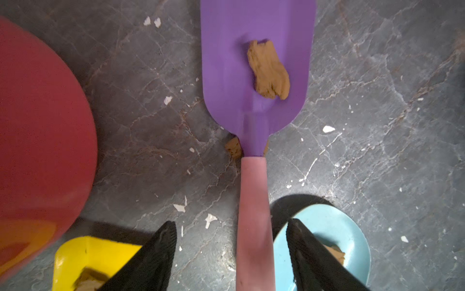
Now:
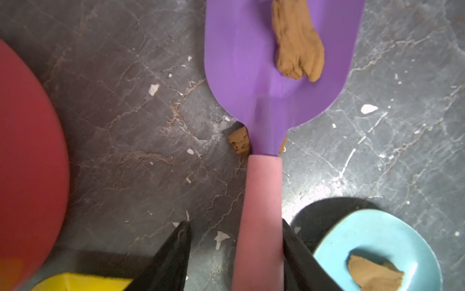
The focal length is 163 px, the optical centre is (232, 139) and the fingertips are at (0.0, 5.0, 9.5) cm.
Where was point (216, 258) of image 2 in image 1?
[205, 235]
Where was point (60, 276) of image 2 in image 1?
[82, 238]
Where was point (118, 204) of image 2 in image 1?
[131, 186]
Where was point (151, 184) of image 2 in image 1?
[159, 173]
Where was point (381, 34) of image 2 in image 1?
[340, 75]
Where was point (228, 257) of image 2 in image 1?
[214, 235]
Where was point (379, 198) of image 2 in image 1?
[333, 198]
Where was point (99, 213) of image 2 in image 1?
[116, 192]
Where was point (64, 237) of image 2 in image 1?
[85, 210]
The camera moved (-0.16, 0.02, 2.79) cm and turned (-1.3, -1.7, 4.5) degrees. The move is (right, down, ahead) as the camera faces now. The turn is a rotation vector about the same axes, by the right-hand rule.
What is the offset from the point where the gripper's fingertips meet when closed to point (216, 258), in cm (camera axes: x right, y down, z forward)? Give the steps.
In image 1: (205, 235)
Lens distortion: small
With the camera's turn undone = (205, 235) rotated by (1.3, 1.7, -4.5) degrees = (218, 231)
Disparity in y = 231 - 258 = -27 px
Pixels from centre = 231 - 139 = 92 px
Depth = (focal length * move down - pixels from centre * move ahead) / disparity = (163 * 0.02 - 92 * 2.79) / (-27) = (3.26 - 256.68) / (-27) = -253.42 / (-27) = 9.4 cm
Right of the camera ≈ -0.9 cm
Down from the camera ≈ 6.5 cm
Offset = (right, down, depth) - fingertips = (-0.9, 6.5, 9.4) - (0.0, 5.0, 9.5) = (-0.9, 1.5, -0.1) cm
Between the fingers? maybe
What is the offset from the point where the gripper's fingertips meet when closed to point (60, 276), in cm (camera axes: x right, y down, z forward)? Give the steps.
In image 1: (82, 238)
Lens distortion: small
With the camera's turn undone = (82, 238) rotated by (1.3, 1.7, -4.5) degrees = (100, 241)
Disparity in x = 100 - 60 = 40 px
Pixels from centre = 100 - 232 = -132 px
Depth = (focal length * move right - pixels from centre * move ahead) / disparity = (163 * (-0.16) - (-132) * 2.79) / 40 = (-26.08 - (-368.28)) / 40 = 342.2 / 40 = 8.6 cm
Right of the camera ≈ -9.1 cm
Down from the camera ≈ 6.7 cm
Offset = (right, down, depth) - fingertips = (-9.1, 6.7, 8.6) - (0.0, 5.0, 9.5) = (-9.1, 1.7, -0.9) cm
Between the fingers? no
